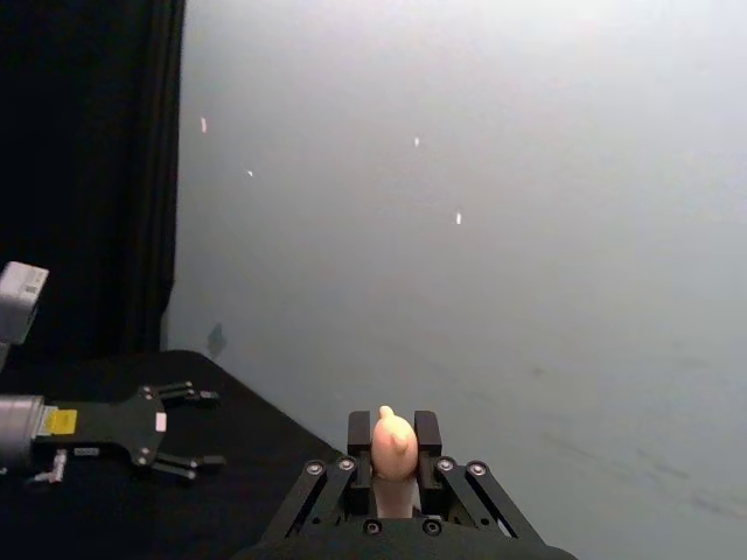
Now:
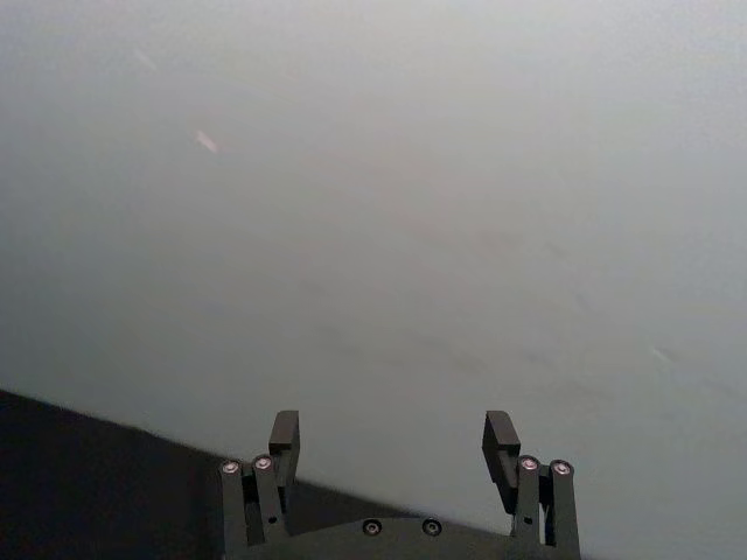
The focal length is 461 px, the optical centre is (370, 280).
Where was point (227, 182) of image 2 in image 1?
[468, 255]
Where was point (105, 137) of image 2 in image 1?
[367, 199]
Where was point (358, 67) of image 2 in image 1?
[629, 167]
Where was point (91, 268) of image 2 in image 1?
[332, 305]
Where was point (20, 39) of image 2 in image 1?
[319, 115]
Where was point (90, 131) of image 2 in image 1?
[356, 192]
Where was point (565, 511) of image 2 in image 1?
on the gripper
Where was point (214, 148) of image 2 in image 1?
[462, 223]
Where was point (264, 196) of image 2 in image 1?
[502, 275]
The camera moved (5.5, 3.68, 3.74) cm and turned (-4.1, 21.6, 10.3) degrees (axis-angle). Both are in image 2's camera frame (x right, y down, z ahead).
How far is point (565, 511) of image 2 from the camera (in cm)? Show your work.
In image 1: it moves with the camera, so can't triangulate
Depth ~ 12.3 cm
